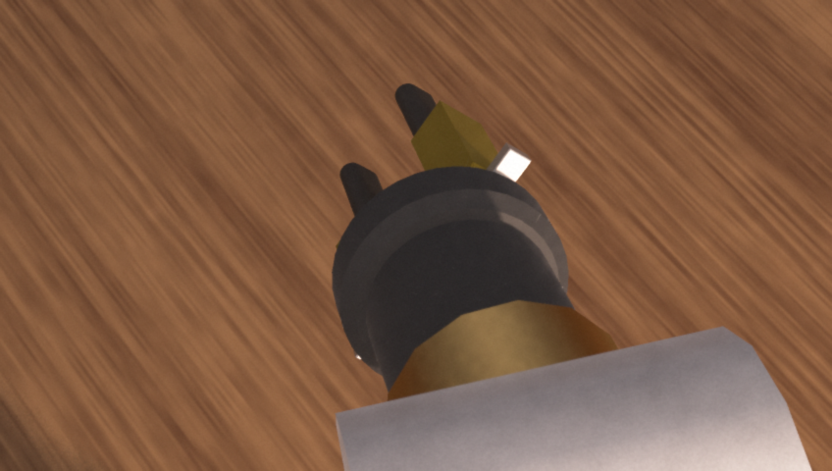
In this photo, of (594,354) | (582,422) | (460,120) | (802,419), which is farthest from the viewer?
(802,419)

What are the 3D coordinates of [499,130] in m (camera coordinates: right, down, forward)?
(0.053, -0.066, 0.954)

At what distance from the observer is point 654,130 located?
3.126ft

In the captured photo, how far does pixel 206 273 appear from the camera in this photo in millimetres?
909

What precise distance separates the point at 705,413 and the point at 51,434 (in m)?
0.551

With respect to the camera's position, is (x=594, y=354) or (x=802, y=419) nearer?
(x=594, y=354)

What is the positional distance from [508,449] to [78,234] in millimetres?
584

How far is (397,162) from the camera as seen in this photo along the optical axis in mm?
944

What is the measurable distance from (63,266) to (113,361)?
72mm

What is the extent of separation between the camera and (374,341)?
1.706ft

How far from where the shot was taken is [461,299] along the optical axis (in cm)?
48.2

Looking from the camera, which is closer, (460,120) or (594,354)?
(594,354)

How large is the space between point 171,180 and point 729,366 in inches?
23.19

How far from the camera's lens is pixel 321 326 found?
0.891 m

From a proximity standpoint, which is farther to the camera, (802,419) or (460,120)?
(802,419)

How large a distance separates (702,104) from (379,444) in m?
0.613

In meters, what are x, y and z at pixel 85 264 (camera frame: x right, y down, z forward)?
(-0.199, 0.017, 0.913)

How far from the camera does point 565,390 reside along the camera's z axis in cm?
40.5

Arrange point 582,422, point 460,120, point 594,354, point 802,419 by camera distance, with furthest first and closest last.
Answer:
point 802,419, point 460,120, point 594,354, point 582,422

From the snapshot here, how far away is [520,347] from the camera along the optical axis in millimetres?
445

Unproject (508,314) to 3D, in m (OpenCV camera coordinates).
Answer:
(0.028, 0.024, 0.461)

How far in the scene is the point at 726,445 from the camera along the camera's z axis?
387mm
